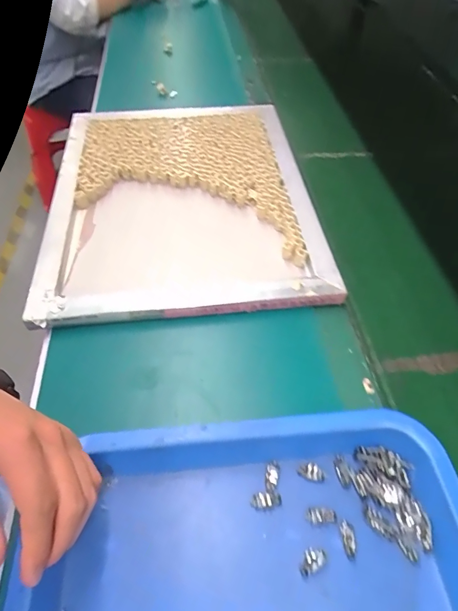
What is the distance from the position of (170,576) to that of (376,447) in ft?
0.67

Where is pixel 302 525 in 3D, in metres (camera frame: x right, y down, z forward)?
(0.060, 0.180, 0.327)

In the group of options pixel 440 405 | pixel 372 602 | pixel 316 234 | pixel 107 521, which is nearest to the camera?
pixel 372 602

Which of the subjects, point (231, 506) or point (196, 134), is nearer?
point (231, 506)

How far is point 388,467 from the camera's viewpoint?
0.35 metres

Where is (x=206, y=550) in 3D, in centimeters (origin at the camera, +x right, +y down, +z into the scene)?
(-1.9, 20.0, 32.4)

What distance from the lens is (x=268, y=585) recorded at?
307 mm

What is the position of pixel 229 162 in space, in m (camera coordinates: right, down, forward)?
(0.001, -0.228, 0.636)

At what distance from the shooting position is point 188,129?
705 millimetres

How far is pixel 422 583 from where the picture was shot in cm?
30.4

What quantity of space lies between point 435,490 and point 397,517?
0.04 metres

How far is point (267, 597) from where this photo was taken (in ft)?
0.99

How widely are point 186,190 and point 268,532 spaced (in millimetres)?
482

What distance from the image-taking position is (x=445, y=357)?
44.4cm

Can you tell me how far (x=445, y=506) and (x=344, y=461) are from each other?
8.3 centimetres

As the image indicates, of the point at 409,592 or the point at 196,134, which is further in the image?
the point at 196,134

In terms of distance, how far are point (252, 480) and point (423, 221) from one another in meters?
0.84

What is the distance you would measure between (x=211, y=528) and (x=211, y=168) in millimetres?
495

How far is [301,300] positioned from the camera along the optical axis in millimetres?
465

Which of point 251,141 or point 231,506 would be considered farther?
point 251,141

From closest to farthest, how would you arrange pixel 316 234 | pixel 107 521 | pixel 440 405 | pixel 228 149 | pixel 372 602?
1. pixel 372 602
2. pixel 107 521
3. pixel 440 405
4. pixel 316 234
5. pixel 228 149

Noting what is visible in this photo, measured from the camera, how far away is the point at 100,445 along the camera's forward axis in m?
0.33

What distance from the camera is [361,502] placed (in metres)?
0.34
